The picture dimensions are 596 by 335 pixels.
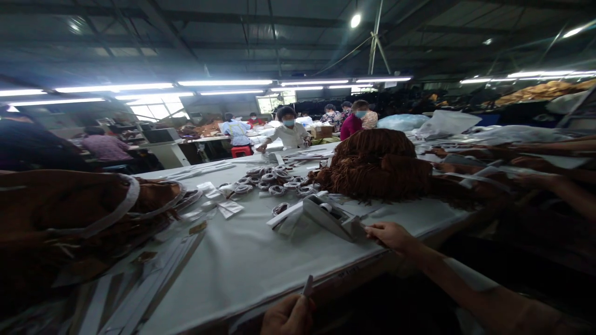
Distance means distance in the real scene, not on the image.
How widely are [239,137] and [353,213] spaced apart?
3.017 meters

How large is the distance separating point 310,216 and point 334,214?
109 millimetres

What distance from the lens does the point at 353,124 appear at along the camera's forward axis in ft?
6.375

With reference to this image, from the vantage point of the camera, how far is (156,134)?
1.951m

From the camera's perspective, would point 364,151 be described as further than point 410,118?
No

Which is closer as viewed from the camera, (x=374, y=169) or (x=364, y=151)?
(x=374, y=169)

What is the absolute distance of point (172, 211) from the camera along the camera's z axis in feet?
2.056

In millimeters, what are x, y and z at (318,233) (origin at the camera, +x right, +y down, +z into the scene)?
(77, 290, 483)

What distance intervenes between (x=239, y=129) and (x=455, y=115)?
9.833ft

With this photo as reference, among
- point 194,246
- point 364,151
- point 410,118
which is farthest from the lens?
point 410,118

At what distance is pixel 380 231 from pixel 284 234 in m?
0.302

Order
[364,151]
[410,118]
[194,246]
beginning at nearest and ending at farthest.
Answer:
[194,246], [364,151], [410,118]

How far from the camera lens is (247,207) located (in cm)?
66.2

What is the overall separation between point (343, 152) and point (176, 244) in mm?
860

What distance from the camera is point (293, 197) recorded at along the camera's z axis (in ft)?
2.347

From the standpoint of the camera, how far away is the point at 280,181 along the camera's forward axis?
801mm

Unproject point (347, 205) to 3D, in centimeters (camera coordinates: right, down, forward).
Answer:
(22.0, 21.4, 61.3)

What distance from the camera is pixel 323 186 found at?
0.768 metres

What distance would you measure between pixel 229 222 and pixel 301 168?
61.5cm

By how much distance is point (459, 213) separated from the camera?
530 mm

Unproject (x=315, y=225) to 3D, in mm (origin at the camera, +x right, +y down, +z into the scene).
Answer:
(72, 272, 517)

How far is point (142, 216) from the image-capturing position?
527mm
